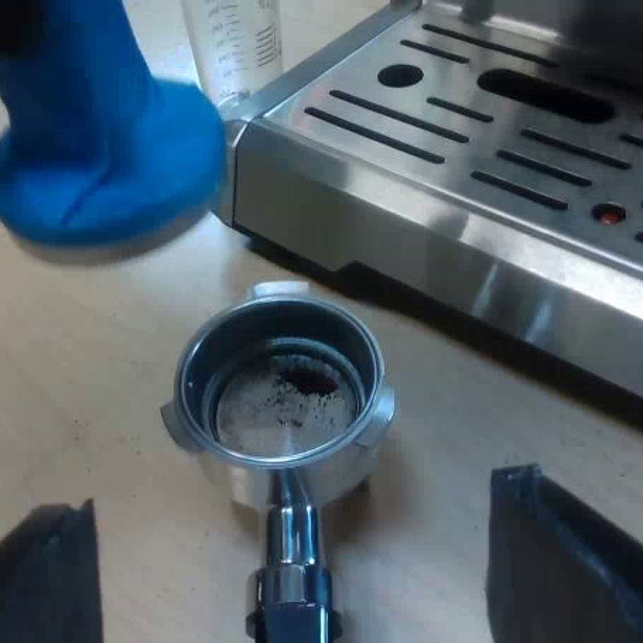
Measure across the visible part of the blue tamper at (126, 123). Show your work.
Actual size: about 4.1 cm
Edges: (10, 123), (221, 123)
Apparent size = 221 - 10 = 211 px
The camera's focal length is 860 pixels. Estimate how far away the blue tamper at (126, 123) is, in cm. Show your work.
Depth = focal length * actual size / apparent size = 860 * 4.1 / 211 = 16.7 cm
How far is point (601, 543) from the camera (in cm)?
9.0
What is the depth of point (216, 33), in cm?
40.7
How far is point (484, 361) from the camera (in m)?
0.322
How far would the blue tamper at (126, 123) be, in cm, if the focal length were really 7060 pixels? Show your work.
Depth = focal length * actual size / apparent size = 7060 * 4.1 / 211 = 137.2 cm
